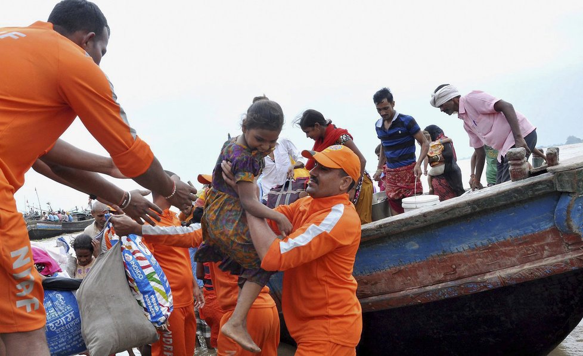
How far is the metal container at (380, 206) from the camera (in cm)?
592.6
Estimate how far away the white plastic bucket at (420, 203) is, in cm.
463.7
